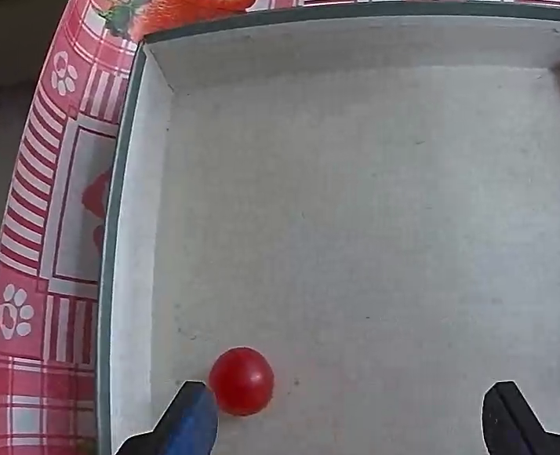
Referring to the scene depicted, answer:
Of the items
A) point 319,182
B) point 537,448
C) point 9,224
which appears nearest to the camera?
point 537,448

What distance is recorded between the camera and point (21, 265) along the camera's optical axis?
0.153 m

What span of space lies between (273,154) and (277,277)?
48mm

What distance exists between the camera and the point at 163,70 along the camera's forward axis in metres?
0.191

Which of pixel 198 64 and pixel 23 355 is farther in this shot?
pixel 198 64

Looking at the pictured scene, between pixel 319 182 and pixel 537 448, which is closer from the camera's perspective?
pixel 537 448

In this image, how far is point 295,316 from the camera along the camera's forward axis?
16.3 centimetres

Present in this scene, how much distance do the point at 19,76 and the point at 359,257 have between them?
0.951 meters

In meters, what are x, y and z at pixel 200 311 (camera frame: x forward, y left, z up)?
(0.171, 0.029, -0.030)

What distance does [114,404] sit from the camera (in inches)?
5.49

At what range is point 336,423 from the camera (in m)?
0.148

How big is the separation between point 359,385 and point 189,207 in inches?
3.62

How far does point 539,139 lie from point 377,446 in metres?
0.130

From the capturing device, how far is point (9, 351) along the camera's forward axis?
0.465ft

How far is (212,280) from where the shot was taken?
6.86 inches

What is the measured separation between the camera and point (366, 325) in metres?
0.157

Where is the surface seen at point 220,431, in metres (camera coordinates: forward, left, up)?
(0.155, 0.022, -0.069)

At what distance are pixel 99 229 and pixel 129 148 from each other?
3.7cm

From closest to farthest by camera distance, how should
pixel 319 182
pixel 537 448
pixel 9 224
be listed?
pixel 537 448
pixel 9 224
pixel 319 182

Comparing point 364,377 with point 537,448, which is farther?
point 364,377

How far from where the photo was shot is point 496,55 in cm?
17.7

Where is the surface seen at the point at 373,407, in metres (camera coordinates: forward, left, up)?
(0.148, -0.030, -0.059)

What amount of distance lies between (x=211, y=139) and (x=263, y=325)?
79 millimetres
